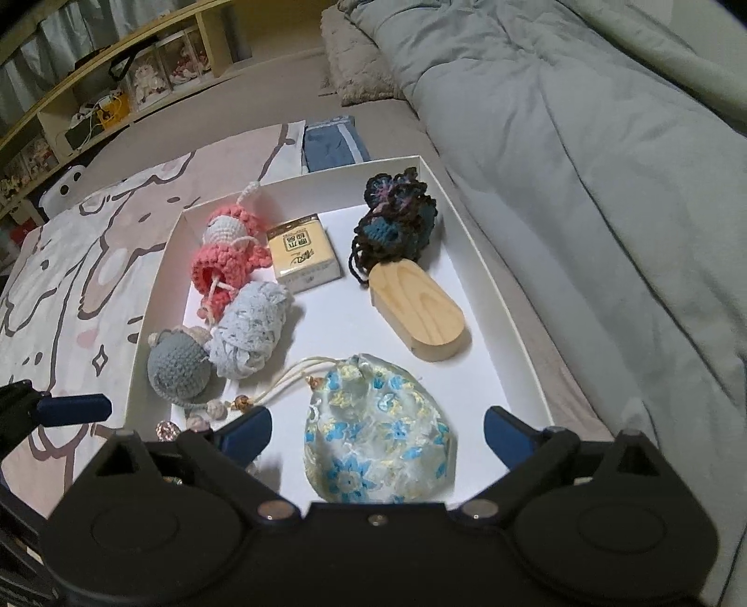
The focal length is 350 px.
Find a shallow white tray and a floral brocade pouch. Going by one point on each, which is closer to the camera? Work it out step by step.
Shallow white tray: pixel (333, 319), depth ~ 27.9 cm
Floral brocade pouch: pixel (377, 437), depth ~ 19.2 cm
Depths: 19.2 < 27.9
Closer to the camera: floral brocade pouch
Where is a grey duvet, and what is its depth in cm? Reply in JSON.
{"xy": [602, 182], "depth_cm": 22.2}
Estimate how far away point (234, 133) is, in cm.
57.0
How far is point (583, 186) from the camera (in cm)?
24.5
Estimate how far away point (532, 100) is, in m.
0.299
